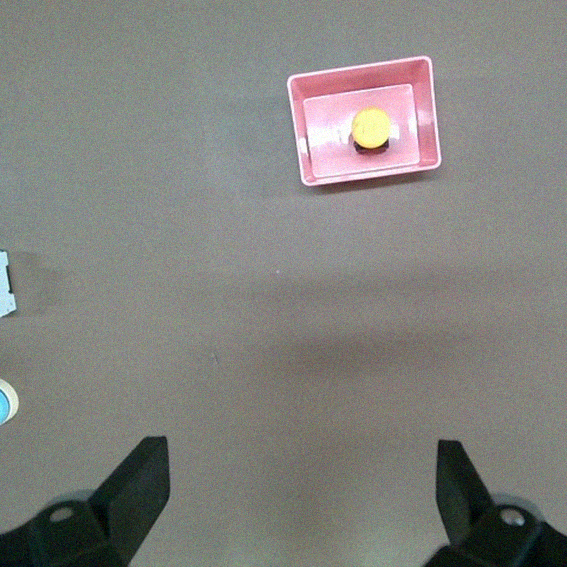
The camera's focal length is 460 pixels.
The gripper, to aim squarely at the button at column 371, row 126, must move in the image up.
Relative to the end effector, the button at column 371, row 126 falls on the right.
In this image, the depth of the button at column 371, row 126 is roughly 44.8 centimetres.
